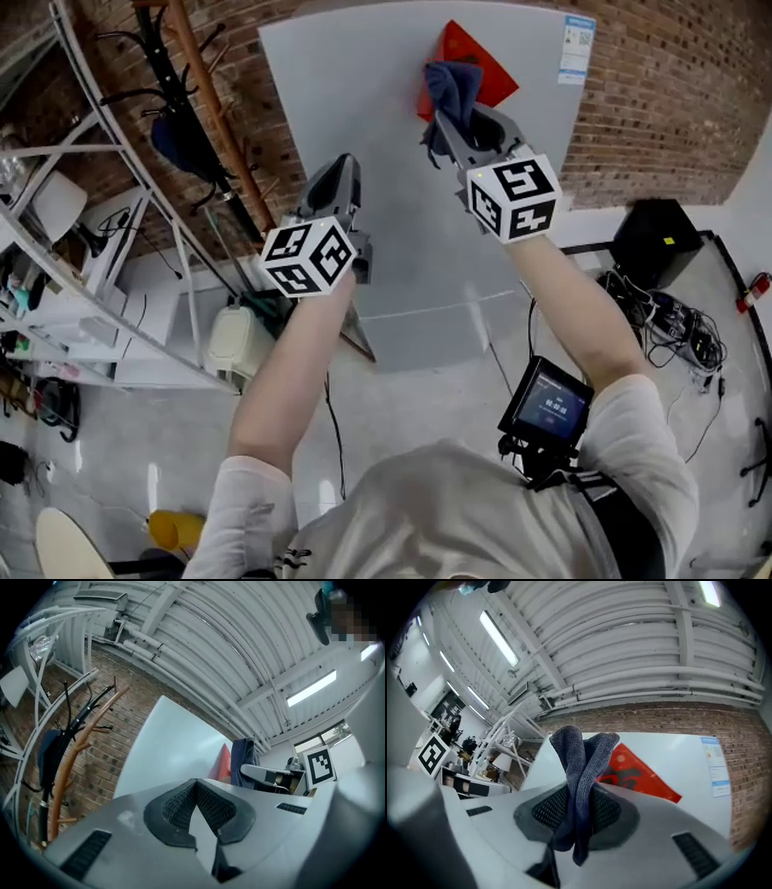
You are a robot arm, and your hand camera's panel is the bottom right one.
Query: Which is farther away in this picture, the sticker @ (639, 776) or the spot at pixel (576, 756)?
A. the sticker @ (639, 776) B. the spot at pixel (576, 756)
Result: A. the sticker @ (639, 776)
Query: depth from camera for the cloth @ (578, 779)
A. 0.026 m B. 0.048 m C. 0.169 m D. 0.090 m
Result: D. 0.090 m
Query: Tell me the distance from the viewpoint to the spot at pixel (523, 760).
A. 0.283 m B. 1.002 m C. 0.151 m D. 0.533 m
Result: B. 1.002 m
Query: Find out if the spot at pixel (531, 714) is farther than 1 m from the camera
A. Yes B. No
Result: A. Yes
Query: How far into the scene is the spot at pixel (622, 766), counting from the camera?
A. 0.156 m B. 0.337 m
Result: A. 0.156 m
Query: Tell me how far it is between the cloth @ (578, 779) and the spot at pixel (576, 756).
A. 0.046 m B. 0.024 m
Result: B. 0.024 m
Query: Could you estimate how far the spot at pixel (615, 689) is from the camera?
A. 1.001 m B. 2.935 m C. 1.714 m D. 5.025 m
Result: A. 1.001 m
